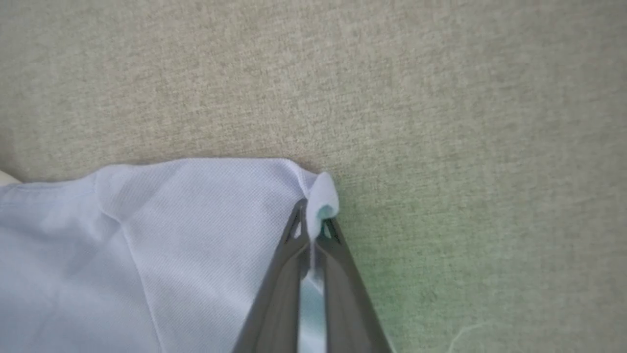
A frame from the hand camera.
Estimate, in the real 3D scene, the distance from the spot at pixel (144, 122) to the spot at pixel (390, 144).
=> 12.7 cm
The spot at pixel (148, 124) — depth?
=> 12.6 cm
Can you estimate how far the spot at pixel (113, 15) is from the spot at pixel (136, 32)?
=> 1.9 cm
